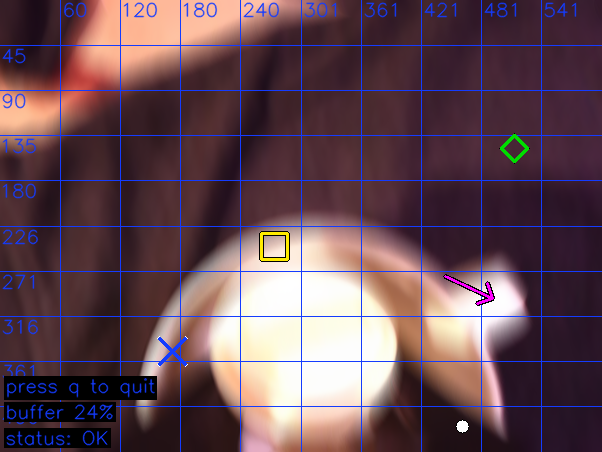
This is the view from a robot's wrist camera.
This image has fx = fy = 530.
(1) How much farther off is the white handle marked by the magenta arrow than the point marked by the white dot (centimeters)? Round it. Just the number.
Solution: 6
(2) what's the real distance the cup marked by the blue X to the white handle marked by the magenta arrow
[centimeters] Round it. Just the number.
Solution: 8
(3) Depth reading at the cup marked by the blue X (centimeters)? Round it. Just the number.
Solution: 12
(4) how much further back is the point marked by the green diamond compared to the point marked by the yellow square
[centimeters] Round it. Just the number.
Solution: 10
